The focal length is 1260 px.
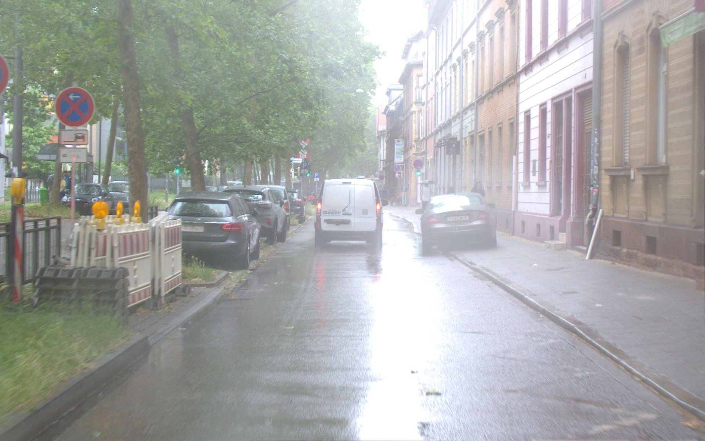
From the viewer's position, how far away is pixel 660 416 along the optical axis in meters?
8.85

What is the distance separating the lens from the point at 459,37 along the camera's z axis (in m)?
65.1

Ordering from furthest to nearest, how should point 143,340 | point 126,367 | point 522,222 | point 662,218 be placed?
point 522,222 → point 662,218 → point 143,340 → point 126,367

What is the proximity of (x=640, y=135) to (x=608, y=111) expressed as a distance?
2.49 m

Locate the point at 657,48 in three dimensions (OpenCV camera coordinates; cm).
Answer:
(502, -272, 2057)

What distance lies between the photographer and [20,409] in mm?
7947

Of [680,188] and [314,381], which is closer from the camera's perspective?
[314,381]

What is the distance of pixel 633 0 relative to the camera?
2220 centimetres

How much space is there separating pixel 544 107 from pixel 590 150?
661 cm

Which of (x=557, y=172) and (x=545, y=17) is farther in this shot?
(x=545, y=17)

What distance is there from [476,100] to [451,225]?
24077 millimetres

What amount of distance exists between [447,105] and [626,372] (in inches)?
2432

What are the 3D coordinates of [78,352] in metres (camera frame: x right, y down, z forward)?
(-2.12, 1.06, 9.83)

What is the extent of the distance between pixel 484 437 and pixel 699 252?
1061 cm

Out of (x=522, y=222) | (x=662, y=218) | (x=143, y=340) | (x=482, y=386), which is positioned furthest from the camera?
(x=522, y=222)

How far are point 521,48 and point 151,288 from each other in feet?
80.7

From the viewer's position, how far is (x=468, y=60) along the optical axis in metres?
57.8

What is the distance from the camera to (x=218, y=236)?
23384 mm

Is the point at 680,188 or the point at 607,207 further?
the point at 607,207

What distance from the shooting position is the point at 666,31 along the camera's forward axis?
799 inches

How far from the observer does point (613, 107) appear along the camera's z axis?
79.3 ft

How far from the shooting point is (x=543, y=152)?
33409 millimetres

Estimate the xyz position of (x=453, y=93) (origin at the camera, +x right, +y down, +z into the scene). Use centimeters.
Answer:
(551, -652, 6729)
